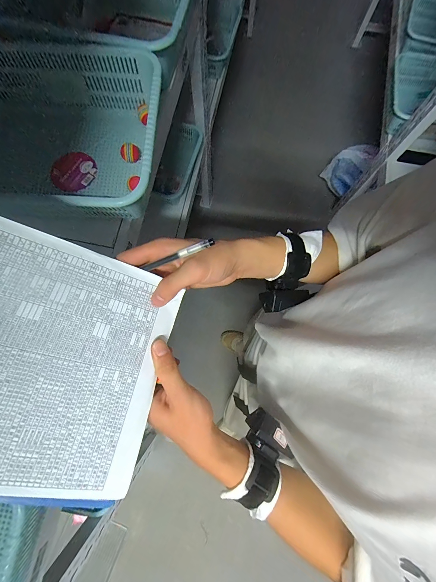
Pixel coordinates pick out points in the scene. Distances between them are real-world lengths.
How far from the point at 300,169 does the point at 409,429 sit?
154.1 cm

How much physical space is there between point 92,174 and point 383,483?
631 mm

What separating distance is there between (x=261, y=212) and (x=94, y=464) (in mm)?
1444

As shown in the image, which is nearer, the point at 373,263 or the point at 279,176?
the point at 373,263

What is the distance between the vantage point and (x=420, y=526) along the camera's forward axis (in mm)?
158

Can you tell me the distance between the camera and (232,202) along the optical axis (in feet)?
4.81

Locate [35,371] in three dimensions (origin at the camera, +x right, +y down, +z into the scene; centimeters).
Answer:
(-15.7, 6.9, 22.2)

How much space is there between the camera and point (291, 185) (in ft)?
4.84

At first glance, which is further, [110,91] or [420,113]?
[420,113]

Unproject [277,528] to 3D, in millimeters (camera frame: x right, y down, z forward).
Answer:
(68, 270, 294)

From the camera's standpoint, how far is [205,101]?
2.917 ft

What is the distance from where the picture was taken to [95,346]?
247 millimetres

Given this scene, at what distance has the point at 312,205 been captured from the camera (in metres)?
1.48

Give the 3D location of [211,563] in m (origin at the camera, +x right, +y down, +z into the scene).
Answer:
(-0.031, 1.243, 1.179)

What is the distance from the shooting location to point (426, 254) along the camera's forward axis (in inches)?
8.21

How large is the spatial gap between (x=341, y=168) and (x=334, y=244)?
125.4cm

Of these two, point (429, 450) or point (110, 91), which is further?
point (110, 91)

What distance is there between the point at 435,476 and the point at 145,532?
154.9cm

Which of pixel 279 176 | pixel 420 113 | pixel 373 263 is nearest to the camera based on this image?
pixel 373 263

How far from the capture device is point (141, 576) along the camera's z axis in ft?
3.83

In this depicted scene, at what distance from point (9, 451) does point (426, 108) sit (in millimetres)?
1257

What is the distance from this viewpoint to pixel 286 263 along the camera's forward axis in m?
0.34

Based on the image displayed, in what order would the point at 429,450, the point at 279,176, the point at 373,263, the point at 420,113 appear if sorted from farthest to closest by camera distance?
the point at 279,176, the point at 420,113, the point at 373,263, the point at 429,450
